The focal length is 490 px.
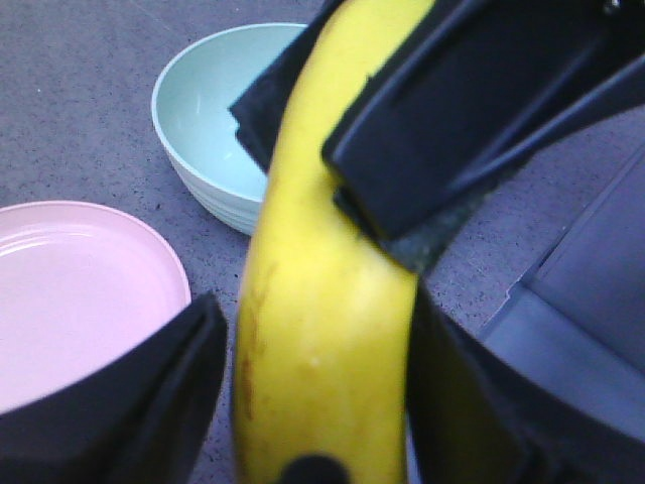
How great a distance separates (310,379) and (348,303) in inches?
0.64

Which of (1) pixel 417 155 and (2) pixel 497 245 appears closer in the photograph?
(1) pixel 417 155

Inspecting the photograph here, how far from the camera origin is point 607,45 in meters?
0.097

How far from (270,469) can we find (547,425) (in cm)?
5.5

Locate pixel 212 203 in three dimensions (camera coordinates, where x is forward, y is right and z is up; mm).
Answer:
(316, -71, 11)

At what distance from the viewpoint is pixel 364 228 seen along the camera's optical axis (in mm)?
99

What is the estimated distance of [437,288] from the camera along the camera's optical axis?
0.376 m

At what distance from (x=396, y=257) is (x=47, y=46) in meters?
0.550

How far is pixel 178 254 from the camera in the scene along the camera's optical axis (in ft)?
1.221

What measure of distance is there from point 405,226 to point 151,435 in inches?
2.23

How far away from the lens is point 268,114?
119mm

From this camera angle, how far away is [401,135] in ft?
0.302

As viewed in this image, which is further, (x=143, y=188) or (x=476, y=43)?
(x=143, y=188)

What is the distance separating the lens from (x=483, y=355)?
91mm

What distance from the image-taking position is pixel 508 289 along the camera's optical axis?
0.383 meters

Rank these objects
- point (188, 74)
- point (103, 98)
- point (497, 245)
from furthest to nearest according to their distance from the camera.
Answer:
point (103, 98) > point (497, 245) > point (188, 74)

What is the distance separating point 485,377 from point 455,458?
0.017m

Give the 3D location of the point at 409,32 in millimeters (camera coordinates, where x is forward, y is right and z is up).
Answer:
(94, 16, 35)

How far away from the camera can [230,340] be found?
0.331m

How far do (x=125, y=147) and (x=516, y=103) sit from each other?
404 millimetres

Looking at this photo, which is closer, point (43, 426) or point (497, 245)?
point (43, 426)

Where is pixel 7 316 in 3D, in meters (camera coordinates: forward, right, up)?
(0.325, -0.206, -0.063)

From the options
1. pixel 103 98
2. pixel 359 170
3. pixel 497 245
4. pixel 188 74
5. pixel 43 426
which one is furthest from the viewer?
pixel 103 98
